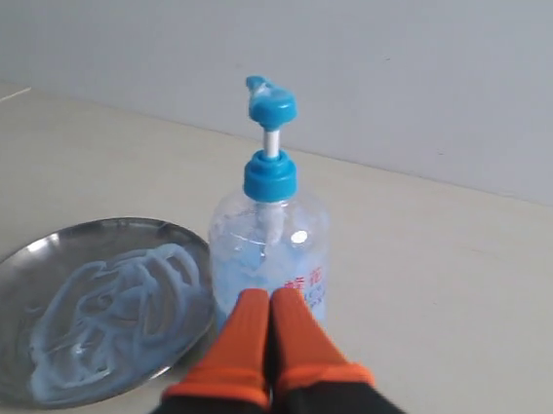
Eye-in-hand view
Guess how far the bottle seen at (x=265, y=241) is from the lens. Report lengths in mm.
319 mm
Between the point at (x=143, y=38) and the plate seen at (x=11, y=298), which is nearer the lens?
The plate seen at (x=11, y=298)
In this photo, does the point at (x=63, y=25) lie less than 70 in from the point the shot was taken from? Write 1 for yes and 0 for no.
1
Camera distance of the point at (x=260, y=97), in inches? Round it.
11 in
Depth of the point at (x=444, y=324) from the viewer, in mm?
491 mm
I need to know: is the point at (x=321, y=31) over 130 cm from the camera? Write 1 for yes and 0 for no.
0
